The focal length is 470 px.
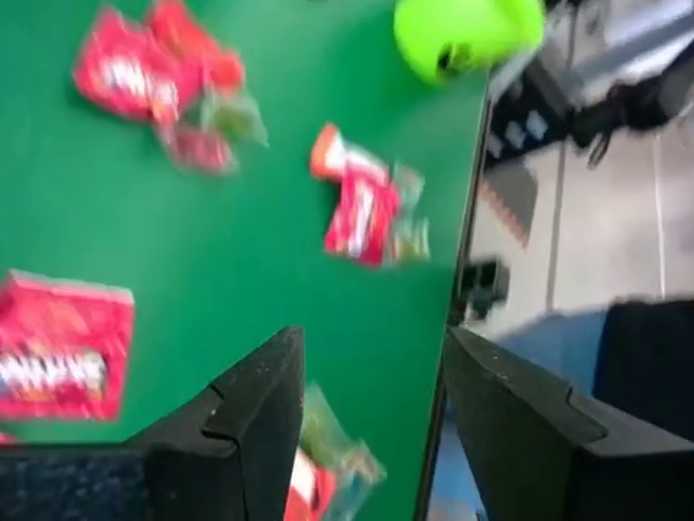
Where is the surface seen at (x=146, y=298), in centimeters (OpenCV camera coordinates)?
(-12.8, 2.5, 29.5)

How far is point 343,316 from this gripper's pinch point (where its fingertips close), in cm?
29.4

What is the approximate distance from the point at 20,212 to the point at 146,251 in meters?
0.072

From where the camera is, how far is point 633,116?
743mm

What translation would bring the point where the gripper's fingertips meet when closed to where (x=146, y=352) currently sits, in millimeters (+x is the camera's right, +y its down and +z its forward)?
(-132, 37, 179)

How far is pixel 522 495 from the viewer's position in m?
0.072

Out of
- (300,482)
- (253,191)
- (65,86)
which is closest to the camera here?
(65,86)

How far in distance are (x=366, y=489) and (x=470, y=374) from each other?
32.7 centimetres

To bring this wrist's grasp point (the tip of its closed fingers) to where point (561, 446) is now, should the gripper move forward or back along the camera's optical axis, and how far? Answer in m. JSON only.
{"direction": "back", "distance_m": 0.047}

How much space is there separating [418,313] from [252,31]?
0.984 ft

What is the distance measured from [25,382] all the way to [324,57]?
36.7 cm

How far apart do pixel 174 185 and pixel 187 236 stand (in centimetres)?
3.6

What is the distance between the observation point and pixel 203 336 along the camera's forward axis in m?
0.315

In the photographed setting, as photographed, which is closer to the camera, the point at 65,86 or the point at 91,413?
the point at 91,413

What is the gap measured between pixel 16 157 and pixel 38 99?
1.59 inches

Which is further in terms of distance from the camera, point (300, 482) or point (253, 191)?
point (253, 191)

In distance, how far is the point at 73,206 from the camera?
0.906ft

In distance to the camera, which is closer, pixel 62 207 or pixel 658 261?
pixel 62 207

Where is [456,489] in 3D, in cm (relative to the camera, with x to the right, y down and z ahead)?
(10.6, 22.3, 45.4)

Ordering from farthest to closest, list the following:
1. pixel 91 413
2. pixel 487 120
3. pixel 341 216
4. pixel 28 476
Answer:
pixel 487 120, pixel 341 216, pixel 91 413, pixel 28 476

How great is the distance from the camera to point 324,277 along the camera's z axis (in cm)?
39.7

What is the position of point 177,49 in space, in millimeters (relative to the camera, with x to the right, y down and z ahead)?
(-120, -148, 326)

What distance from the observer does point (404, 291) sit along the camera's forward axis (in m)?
0.461

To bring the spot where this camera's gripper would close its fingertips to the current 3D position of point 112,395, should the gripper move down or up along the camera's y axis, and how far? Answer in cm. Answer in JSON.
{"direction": "down", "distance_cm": 5.9}

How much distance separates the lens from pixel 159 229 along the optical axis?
1.017 feet

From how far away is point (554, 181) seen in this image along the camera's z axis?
113.86 inches

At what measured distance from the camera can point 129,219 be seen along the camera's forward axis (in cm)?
29.8
